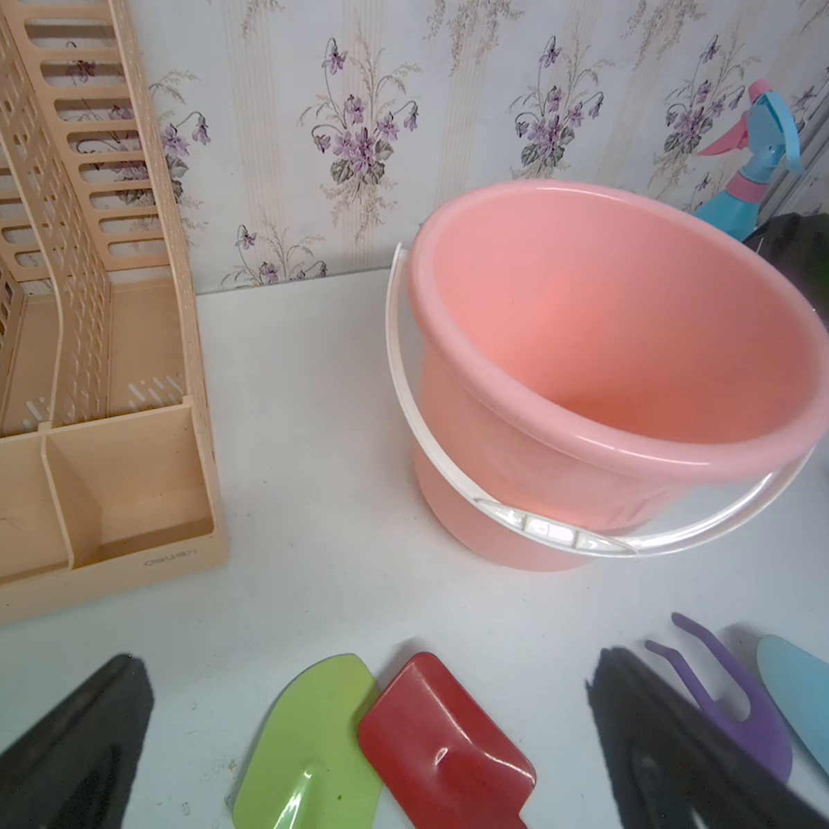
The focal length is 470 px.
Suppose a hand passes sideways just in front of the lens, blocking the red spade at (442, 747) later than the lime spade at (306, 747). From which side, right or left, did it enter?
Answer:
left
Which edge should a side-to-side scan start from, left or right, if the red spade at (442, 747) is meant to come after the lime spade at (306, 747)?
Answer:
left
